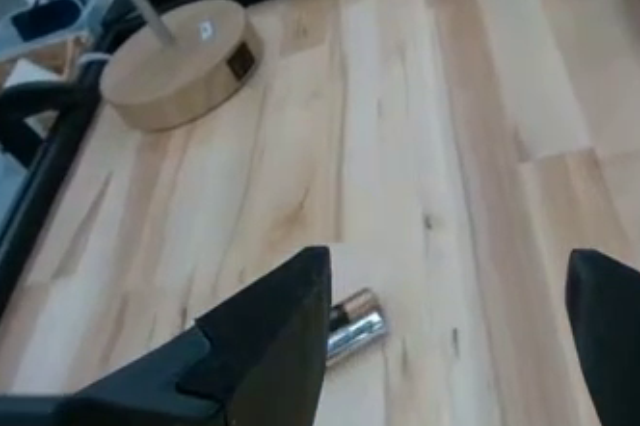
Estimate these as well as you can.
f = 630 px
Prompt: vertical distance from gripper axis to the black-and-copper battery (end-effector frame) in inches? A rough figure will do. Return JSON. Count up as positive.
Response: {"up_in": -5}

